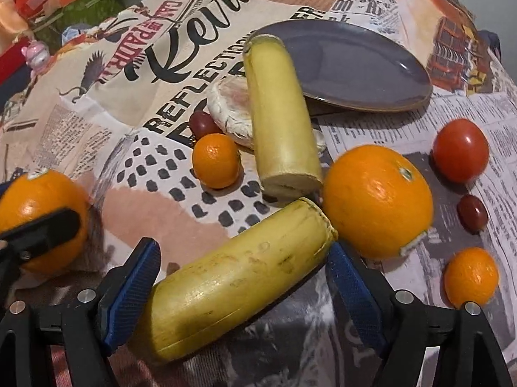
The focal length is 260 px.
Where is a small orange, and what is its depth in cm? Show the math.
Position in the image: (215, 151)
Edge pixels: (216, 133), (216, 189)
Size in pixels = 189 - 133 = 56 px
True size ≈ 3.4 cm
Distance from the camera = focal length * true size / size in pixels = 260 * 3.4 / 56 = 15.8 cm
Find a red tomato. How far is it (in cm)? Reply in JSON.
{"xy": [461, 146], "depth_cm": 13.2}
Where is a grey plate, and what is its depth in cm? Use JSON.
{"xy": [345, 65], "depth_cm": 23.7}
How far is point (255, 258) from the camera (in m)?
0.10
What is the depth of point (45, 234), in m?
0.10
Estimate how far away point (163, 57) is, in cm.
28.4
